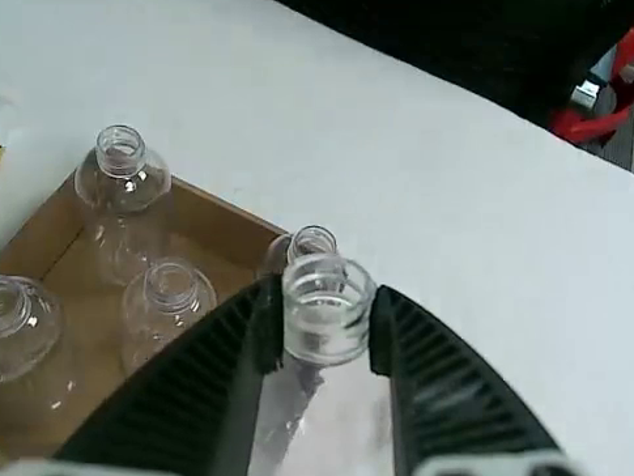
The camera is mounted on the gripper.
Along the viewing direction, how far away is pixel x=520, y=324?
37.3 cm
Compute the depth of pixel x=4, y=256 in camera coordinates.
27.4 cm
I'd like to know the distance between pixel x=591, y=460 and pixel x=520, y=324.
8.3 cm
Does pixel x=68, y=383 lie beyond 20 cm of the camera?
yes
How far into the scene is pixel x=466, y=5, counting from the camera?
53.5 cm
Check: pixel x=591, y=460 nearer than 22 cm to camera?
no
